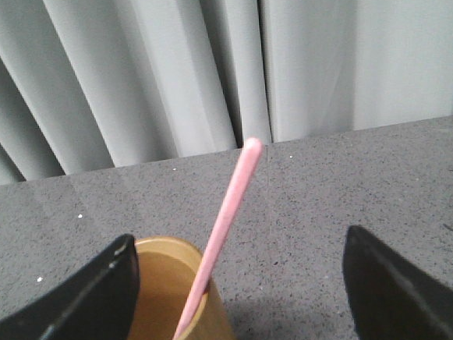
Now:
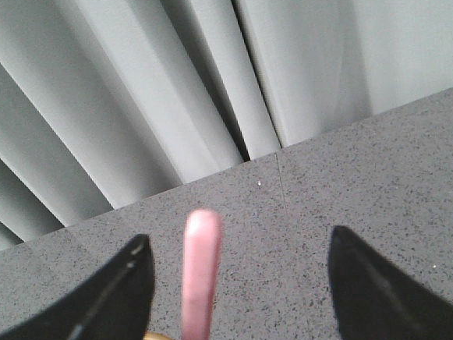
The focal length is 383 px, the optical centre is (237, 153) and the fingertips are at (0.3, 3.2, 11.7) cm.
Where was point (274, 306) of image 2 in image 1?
[246, 260]
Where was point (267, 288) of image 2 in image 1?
[243, 247]
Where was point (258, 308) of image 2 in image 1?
[233, 260]
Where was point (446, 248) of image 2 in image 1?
[387, 238]
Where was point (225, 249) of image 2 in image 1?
[212, 213]
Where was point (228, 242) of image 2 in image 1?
[215, 208]
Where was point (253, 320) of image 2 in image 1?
[228, 268]
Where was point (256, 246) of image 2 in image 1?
[239, 215]
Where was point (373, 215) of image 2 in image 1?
[337, 207]
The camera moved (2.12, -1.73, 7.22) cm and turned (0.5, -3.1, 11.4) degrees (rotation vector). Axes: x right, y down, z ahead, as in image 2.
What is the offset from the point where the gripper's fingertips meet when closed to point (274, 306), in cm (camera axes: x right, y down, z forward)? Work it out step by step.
In image 1: (246, 260)
Lens distortion: small
Corrected for the turn = (246, 260) rotated by (-0.5, 3.1, -11.4) degrees = (288, 258)
Disparity in y = 258 - 306 = -48 px
Pixels from centre = 258 - 153 = 105 px
Depth = (focal length * move down - pixels from centre * move ahead) / disparity = (383 * (-1.73) - 105 * 7.22) / (-48) = (-662.59 - 758.1) / (-48) = -1420.69 / (-48) = 29.6 cm
Right of the camera = (x - centre x) * depth / focal length = (274 - 237) * 29.6 / 383 = 2.9 cm
Down from the camera = (y - centre y) * depth / focal length = (306 - 153) * 29.6 / 383 = 11.8 cm
Offset = (right, down, depth) - fingertips = (2.9, 11.8, 29.6) - (0.3, 3.2, 11.7) = (2.6, 8.6, 17.9) cm
Would the fingertips close on that exact spot? no
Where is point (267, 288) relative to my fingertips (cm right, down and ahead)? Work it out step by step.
In image 1: (243, 247)
Lens distortion: small
Corrected for the turn = (243, 247) rotated by (-0.5, 3.1, -11.4) degrees = (283, 246)
Disparity in y = 246 - 288 = -42 px
Pixels from centre = 246 - 153 = 93 px
Depth = (focal length * move down - pixels from centre * move ahead) / disparity = (383 * (-1.73) - 93 * 7.22) / (-42) = (-662.59 - 671.46) / (-42) = -1334.05 / (-42) = 31.8 cm
Right of the camera = (x - centre x) * depth / focal length = (267 - 237) * 31.8 / 383 = 2.5 cm
Down from the camera = (y - centre y) * depth / focal length = (288 - 153) * 31.8 / 383 = 11.2 cm
Offset = (right, down, depth) - fingertips = (2.5, 11.2, 31.8) - (0.3, 3.2, 11.7) = (2.2, 8.0, 20.1) cm
Would the fingertips close on that exact spot? no
